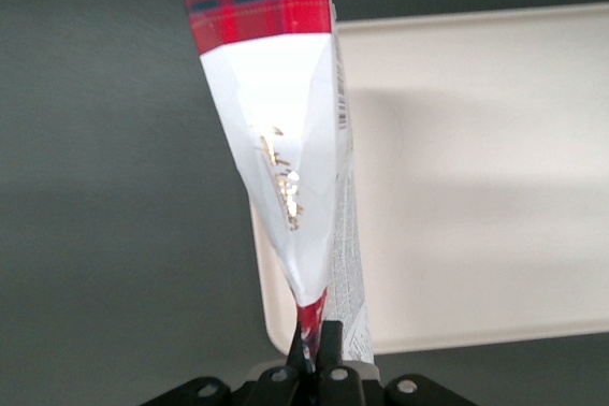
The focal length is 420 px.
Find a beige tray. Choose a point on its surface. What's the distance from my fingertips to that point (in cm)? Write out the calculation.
Where the fingertips would meet: at (315, 339), depth ≈ 16.3 cm
Beige tray: at (521, 135), depth ≈ 33.3 cm
Forward = object depth - fingertip depth = 33.3 - 16.3 = 17.0 cm
Right of the fingertips ≈ 15.2 cm
Down from the fingertips ≈ -10.9 cm
Straight-line distance = √(forward² + right² + down²) = √(17.0² + 15.2² + (-10.9)²) = 25.3 cm
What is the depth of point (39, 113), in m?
0.32
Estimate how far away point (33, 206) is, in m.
0.33
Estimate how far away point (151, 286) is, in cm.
35.0
